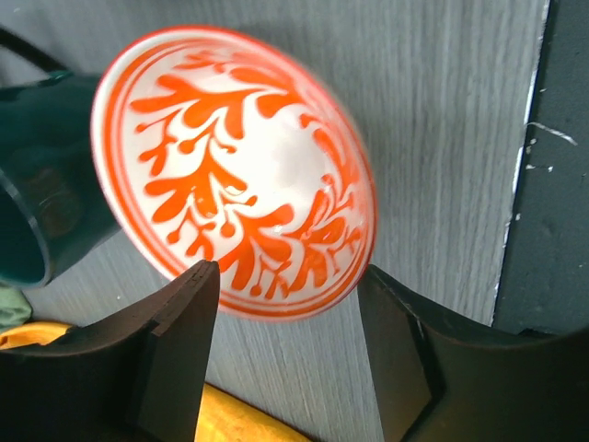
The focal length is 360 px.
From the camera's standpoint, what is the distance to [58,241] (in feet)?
0.484

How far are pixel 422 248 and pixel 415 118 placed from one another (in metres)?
0.064

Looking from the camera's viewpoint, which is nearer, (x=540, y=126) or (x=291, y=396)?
(x=540, y=126)

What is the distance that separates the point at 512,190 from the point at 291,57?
107mm

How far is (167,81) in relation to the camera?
0.439ft

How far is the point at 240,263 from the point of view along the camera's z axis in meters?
0.171

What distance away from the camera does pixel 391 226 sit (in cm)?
17.7

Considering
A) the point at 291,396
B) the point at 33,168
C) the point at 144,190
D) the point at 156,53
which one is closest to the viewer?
the point at 156,53

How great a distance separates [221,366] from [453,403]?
0.279m

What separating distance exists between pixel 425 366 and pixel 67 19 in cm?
23.0

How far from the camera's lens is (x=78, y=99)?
17.1 centimetres

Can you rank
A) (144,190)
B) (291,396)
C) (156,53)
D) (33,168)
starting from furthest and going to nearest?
(291,396), (144,190), (33,168), (156,53)

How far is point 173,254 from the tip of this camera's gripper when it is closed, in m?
0.058

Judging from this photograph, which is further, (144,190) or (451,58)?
(144,190)

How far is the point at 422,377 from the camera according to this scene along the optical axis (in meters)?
0.074

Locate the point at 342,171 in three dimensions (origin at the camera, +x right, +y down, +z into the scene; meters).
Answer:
(0.020, -0.021, 0.149)

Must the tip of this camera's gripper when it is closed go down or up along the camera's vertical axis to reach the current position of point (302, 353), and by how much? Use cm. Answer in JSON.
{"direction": "down", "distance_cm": 7.5}

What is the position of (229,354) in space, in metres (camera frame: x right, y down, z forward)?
(-0.054, 0.109, 0.297)

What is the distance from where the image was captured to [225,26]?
157 mm

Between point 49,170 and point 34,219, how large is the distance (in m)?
0.021

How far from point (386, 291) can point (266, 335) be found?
17.8cm

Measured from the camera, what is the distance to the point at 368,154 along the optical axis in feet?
0.534

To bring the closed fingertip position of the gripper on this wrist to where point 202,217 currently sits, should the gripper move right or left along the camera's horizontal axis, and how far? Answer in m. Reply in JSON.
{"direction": "left", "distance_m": 0.042}

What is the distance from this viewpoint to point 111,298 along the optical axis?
0.325 m

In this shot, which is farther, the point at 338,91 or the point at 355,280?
the point at 338,91

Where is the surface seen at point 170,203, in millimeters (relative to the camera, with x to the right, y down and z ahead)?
(-58, -9, 169)

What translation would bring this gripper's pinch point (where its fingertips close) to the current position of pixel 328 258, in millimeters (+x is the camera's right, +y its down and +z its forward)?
(17, -4, 1)
